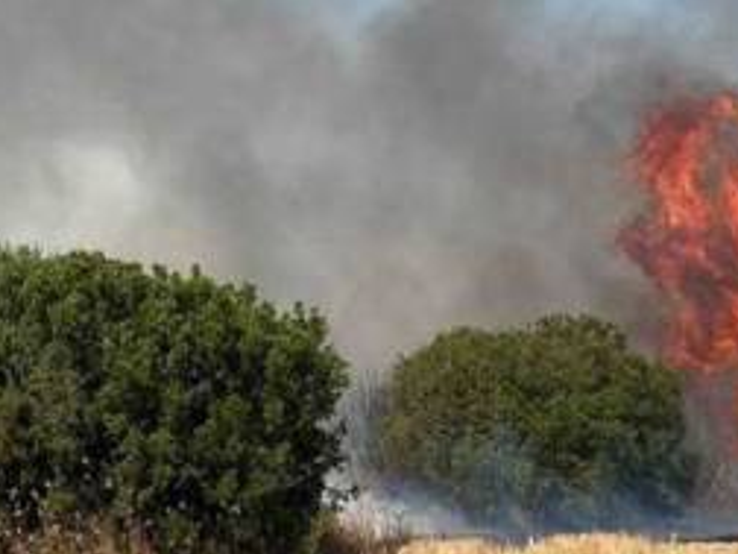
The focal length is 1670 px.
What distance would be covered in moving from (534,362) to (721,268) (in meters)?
16.8

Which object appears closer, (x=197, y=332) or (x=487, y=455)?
(x=197, y=332)

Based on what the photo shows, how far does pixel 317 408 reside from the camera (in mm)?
25692

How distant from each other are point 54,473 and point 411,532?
10.8m

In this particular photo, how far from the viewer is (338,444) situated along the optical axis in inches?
1034

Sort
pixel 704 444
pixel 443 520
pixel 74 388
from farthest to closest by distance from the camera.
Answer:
pixel 704 444 → pixel 443 520 → pixel 74 388

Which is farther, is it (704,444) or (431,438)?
(704,444)

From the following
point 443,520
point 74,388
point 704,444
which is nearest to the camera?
point 74,388

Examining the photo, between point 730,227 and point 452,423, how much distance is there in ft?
65.6

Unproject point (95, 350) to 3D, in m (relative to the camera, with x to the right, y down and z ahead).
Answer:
(-3.82, 1.04, 24.00)

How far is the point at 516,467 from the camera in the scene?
59840mm

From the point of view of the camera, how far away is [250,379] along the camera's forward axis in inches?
980

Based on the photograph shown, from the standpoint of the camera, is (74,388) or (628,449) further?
(628,449)

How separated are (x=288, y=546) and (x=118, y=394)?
3602mm

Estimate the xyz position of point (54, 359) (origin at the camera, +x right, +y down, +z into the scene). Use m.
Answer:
(-4.33, 1.15, 23.67)

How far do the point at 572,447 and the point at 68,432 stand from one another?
39415mm

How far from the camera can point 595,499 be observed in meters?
59.5

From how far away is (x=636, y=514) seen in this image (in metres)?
61.1

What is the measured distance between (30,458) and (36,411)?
638mm

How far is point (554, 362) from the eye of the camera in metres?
62.7

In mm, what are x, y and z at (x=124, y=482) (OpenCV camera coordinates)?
(-3298, 2792, 23065)

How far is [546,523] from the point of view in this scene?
6009 centimetres

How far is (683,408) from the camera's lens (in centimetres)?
6726
